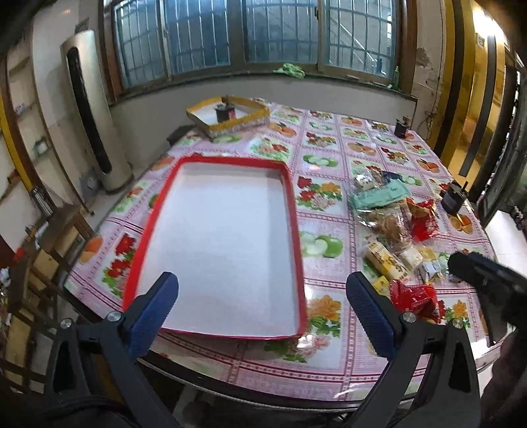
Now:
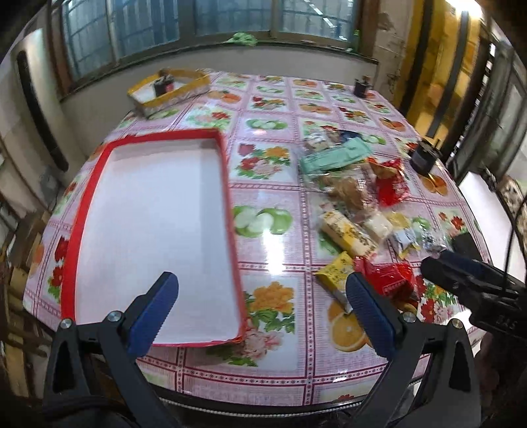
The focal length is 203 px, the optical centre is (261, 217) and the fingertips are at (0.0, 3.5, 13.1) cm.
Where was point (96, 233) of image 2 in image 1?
[165, 237]
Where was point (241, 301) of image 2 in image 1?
[302, 306]
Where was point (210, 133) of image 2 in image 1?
[276, 164]
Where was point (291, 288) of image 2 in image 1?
[339, 301]
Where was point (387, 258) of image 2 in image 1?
[416, 283]
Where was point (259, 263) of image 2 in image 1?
[314, 279]
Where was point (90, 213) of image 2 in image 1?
[160, 218]
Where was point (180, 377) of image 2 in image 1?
[236, 369]
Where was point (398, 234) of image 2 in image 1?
[426, 265]
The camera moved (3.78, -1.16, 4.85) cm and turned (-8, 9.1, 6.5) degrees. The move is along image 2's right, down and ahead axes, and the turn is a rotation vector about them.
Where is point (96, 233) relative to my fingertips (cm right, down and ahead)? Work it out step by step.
Same point in image 1: (165, 237)
Lens distortion: too large to triangulate
Depth ≈ 19.6 cm
Right of the camera ≈ -21.1 cm
Down from the camera ≈ 2.1 cm
From the fingertips = (right, down, depth) - fingertips = (-21.1, 2.1, 19.6) - (0.0, 3.5, 13.1) = (-21.1, -1.4, 6.5) cm
If I closed now, would that point be between the fingertips? no
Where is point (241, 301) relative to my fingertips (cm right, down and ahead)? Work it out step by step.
Same point in image 1: (302, 306)
Lens distortion: too large to triangulate
Depth ≈ 16.5 cm
Right of the camera ≈ -1.7 cm
Down from the camera ≈ 7.2 cm
From the fingertips = (right, down, depth) - fingertips = (-1.7, 7.2, 16.5) - (0.0, 3.5, 13.1) = (-1.7, 3.7, 3.4) cm
If I closed now, would that point be between the fingertips? no
